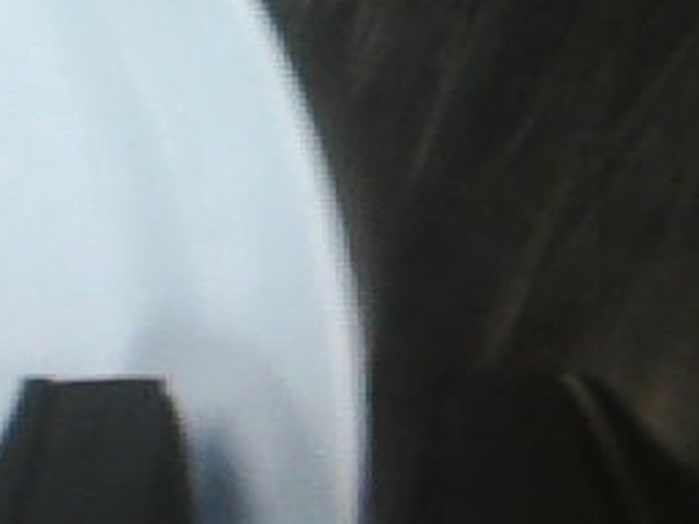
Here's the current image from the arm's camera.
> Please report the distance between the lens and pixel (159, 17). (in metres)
It's about 0.132 m away.
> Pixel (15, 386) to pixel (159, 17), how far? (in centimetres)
It comes to 5.0 cm.
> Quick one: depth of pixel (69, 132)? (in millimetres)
I'd estimate 150 mm.
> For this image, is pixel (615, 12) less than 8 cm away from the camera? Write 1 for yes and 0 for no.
0
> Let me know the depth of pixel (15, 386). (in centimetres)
It's about 15.8 cm away.
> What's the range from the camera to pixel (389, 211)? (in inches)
It's 5.8 in away.
